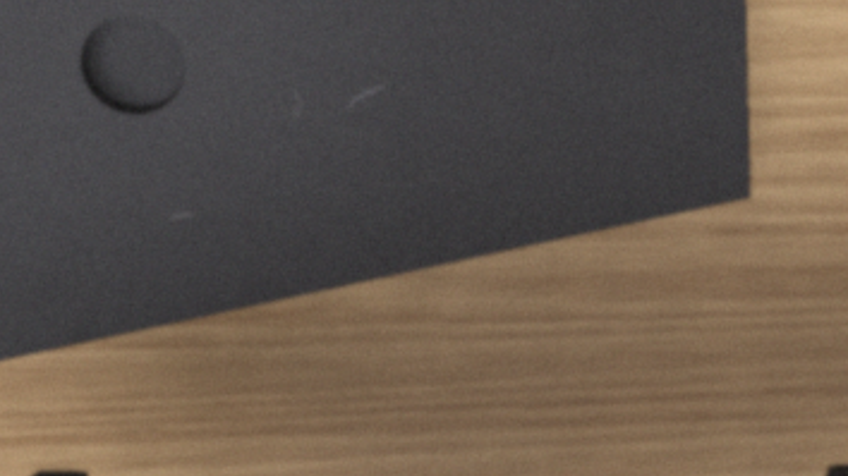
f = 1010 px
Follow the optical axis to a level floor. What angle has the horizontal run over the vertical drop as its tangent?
26°
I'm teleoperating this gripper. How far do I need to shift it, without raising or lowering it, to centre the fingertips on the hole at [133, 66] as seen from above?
5 centimeters
